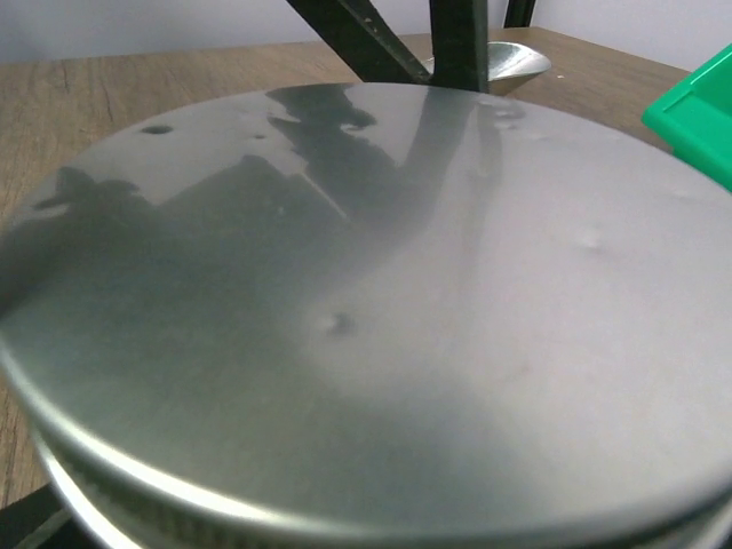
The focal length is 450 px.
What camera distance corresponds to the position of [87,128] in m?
0.311

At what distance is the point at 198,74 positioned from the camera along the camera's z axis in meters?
0.416

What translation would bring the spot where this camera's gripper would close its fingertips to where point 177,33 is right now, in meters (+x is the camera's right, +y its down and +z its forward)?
(-0.219, -0.316, 0.422)

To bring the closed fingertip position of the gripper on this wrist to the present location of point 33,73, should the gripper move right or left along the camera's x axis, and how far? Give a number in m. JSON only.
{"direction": "left", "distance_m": 0.302}

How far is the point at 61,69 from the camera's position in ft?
1.370

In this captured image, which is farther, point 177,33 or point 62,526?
point 177,33

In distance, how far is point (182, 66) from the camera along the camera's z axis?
434 millimetres

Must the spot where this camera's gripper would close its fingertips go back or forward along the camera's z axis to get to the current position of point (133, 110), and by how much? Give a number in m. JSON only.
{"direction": "forward", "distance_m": 0.246}

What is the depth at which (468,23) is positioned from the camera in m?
0.089

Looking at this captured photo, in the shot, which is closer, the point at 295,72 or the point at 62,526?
the point at 62,526

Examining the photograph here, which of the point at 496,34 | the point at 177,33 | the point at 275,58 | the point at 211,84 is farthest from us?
the point at 496,34

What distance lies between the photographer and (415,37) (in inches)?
22.55

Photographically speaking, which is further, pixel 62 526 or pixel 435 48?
pixel 435 48

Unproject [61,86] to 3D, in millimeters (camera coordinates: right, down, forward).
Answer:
(-260, -162, 380)

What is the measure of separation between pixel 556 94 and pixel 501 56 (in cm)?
17.6

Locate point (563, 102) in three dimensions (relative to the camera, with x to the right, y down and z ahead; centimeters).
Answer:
(17.7, -15.2, 39.2)

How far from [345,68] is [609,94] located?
0.256 m

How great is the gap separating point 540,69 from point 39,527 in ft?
0.941

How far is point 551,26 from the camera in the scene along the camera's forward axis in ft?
2.177

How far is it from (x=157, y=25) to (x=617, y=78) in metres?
0.508

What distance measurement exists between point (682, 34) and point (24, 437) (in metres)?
0.688

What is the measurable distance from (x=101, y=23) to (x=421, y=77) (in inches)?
21.00

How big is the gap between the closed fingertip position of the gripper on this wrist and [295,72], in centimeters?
41.3

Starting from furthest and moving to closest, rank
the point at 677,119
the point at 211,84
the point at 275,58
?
the point at 275,58, the point at 211,84, the point at 677,119

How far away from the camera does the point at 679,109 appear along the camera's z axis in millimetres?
269

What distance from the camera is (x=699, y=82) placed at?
26.9 centimetres

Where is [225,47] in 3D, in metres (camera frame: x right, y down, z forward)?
(-0.156, -0.257, 0.500)
